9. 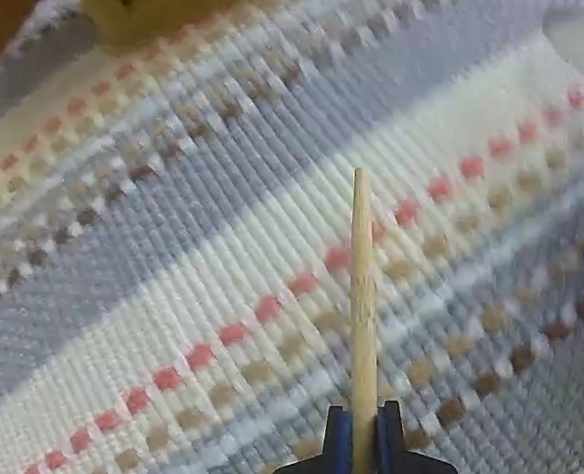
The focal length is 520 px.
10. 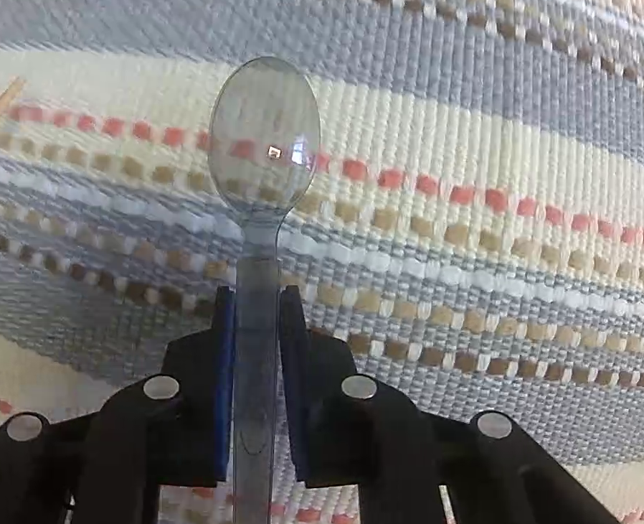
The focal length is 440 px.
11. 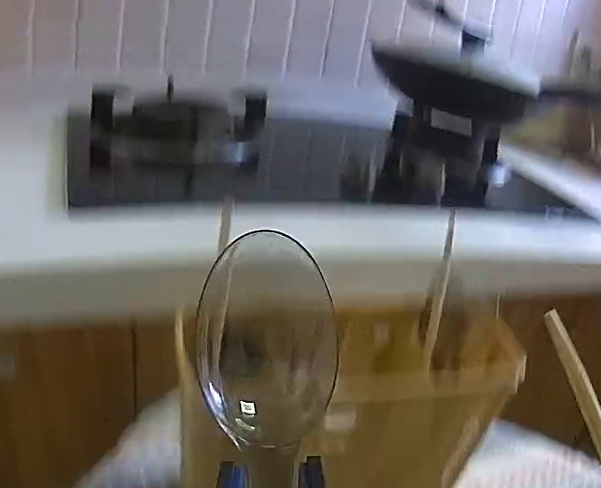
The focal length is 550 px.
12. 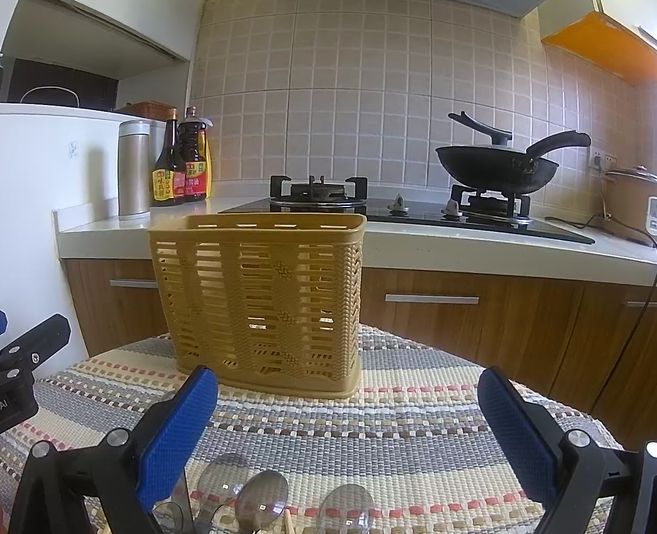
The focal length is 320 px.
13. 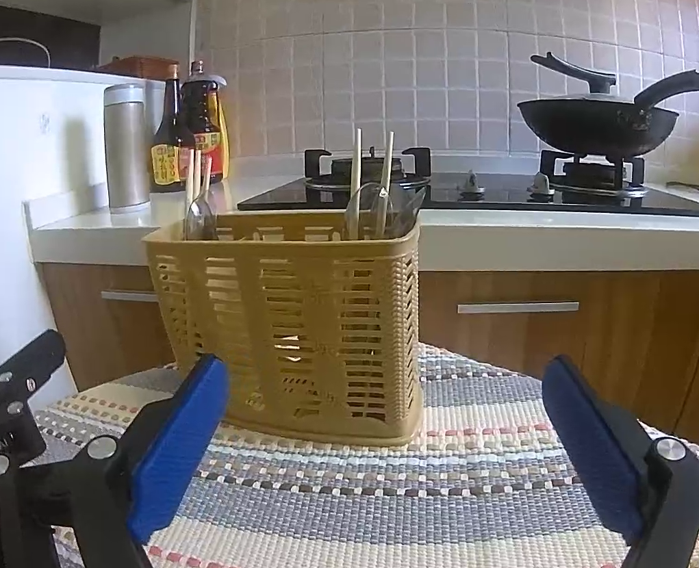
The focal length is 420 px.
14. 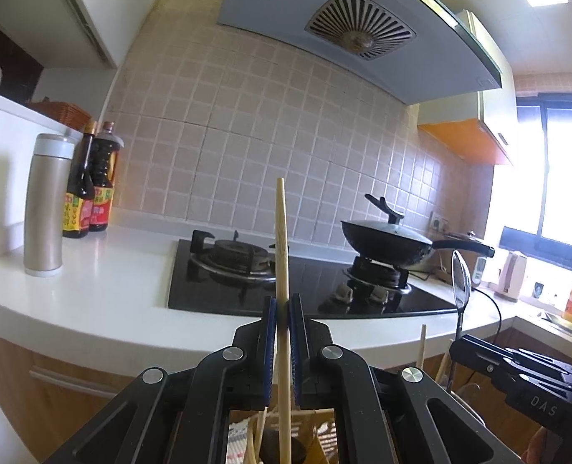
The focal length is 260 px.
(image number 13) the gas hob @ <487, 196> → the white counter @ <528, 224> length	13.7 cm.
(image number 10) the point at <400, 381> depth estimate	14.8 cm.
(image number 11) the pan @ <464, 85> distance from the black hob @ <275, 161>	27.9 cm.
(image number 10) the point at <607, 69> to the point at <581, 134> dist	3.7 cm.
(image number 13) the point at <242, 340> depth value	26.6 cm.
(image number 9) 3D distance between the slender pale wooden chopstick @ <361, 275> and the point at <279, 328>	2.9 cm.
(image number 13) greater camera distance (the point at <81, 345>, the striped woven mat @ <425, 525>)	The point at <81, 345>.
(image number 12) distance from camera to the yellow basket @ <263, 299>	23.6 cm.
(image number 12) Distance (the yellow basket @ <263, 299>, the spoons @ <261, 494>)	14.1 cm.
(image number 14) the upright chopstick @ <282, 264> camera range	13.4 cm.
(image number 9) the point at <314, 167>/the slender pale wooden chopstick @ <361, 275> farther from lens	The point at <314, 167>.
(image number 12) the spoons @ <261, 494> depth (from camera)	16.5 cm.
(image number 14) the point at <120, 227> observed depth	65.2 cm.
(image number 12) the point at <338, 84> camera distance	88.2 cm.
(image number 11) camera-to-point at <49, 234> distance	40.9 cm.
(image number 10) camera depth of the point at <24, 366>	14.6 cm.
